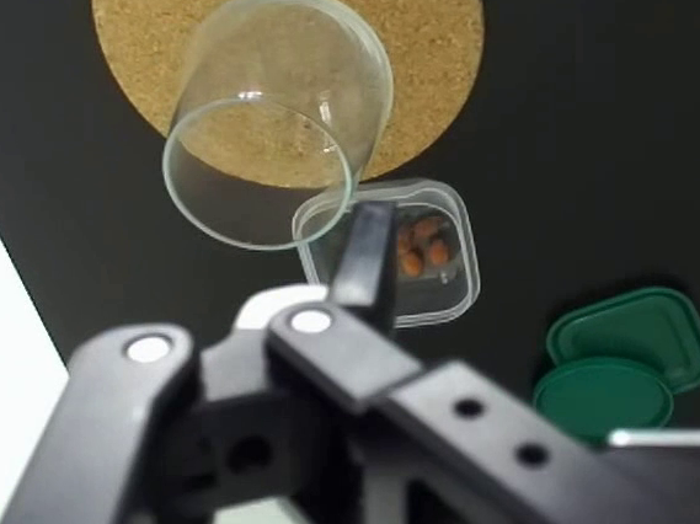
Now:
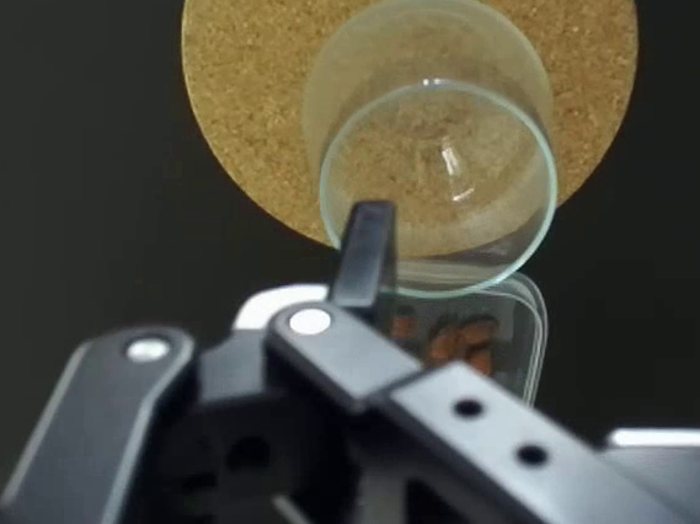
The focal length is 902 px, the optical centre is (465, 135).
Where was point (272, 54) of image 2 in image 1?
[176, 54]
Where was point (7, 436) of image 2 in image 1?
hidden
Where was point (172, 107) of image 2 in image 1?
[124, 108]
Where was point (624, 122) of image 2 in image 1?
[489, 35]
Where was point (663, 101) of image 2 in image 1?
[517, 10]
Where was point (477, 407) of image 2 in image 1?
on the gripper
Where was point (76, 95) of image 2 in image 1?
[52, 115]
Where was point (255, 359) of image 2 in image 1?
on the gripper
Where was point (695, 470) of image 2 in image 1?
on the gripper
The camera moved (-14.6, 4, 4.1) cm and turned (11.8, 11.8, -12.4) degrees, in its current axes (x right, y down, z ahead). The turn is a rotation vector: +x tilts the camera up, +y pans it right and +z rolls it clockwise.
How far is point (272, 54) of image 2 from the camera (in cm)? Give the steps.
In image 1: (176, 54)
Lens distortion: small
Without the rotation = (176, 54) rotated by (-11.8, -11.8, 12.4) degrees = (-37, 154)
Parallax in x = -37 − 272 = -309 px
Pixels from centre = -37 − 465 = -502 px
Depth = (focal length × move right − pixels from centre × move ahead) ÷ parallax = (902 × (-14.6) − (-502) × 4.1) ÷ (-309) = (-13169.2 − (-2058.2)) ÷ (-309) = -11111 ÷ (-309) = 36.0 cm
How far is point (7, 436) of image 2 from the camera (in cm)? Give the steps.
In image 1: hidden, so can't triangulate
Depth ≈ 42.3 cm
